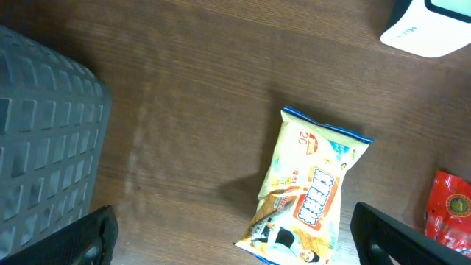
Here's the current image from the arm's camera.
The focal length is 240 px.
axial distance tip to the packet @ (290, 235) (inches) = 5.9
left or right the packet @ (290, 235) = right
